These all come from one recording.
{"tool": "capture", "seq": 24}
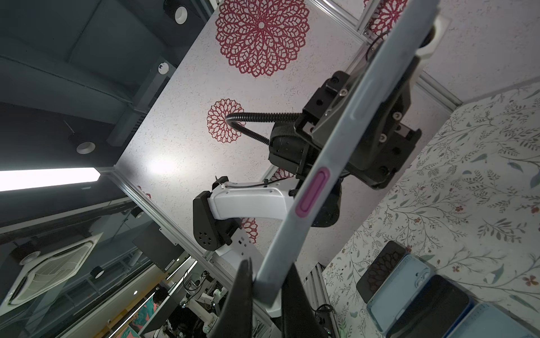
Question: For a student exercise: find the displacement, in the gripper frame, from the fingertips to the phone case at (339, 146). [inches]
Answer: Right 1.2 inches, then up 2.3 inches, then forward 0.5 inches.

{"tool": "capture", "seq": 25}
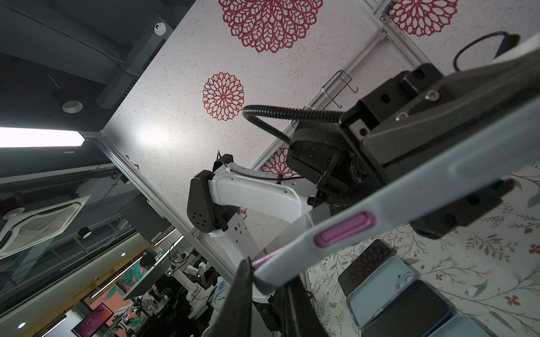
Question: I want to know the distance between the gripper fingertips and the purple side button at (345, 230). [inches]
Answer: 1.9 inches.

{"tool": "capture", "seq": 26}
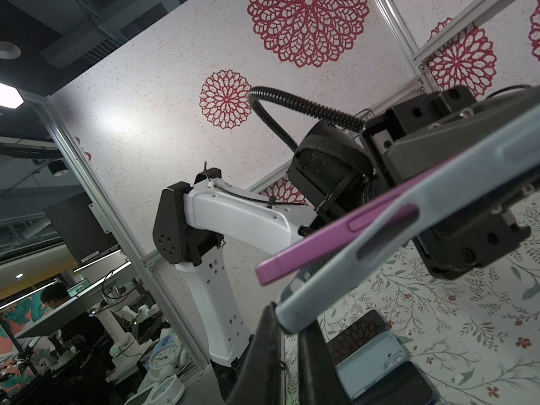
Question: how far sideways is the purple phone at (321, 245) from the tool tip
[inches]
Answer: Right 0.4 inches.

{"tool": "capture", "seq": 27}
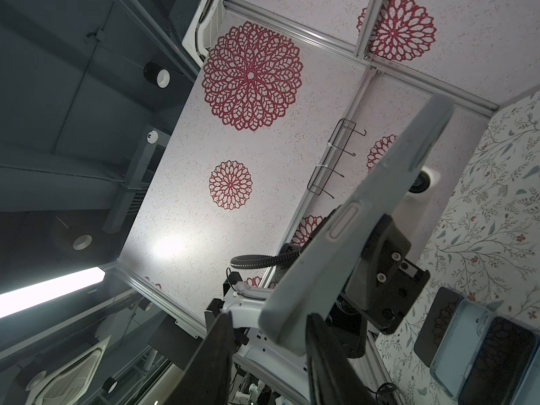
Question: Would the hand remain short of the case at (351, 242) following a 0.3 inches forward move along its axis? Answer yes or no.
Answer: Yes.

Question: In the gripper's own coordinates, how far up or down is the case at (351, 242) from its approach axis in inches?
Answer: Up 1.0 inches.

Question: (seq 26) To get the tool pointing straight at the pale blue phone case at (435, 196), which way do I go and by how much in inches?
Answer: Right 1.7 inches, then up 2.1 inches.

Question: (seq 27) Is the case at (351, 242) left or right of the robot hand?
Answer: Right.

